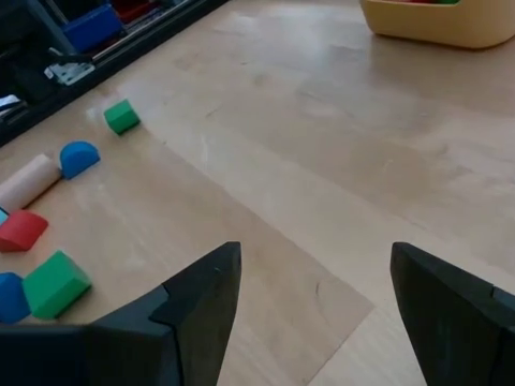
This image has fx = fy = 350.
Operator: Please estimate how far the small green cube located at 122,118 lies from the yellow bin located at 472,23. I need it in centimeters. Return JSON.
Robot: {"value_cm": 33.4}
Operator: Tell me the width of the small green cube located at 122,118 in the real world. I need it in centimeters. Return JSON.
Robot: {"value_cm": 2.8}
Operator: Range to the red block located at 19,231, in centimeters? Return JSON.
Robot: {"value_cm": 28.7}
